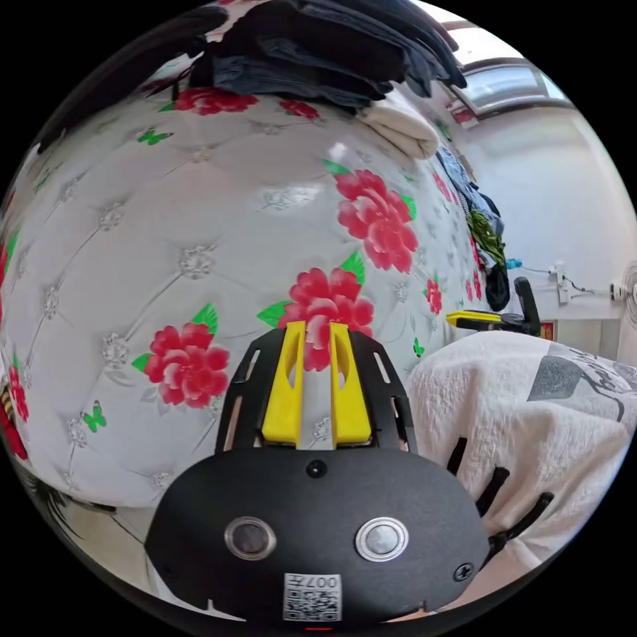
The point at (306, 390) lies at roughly 23.5 cm from the camera.
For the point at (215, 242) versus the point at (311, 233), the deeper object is the point at (311, 233).
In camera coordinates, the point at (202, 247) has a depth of 17.8 cm.
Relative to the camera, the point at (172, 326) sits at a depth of 16.3 cm.
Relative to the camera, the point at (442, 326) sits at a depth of 43.7 cm.
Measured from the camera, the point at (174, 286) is 16.3 cm away.
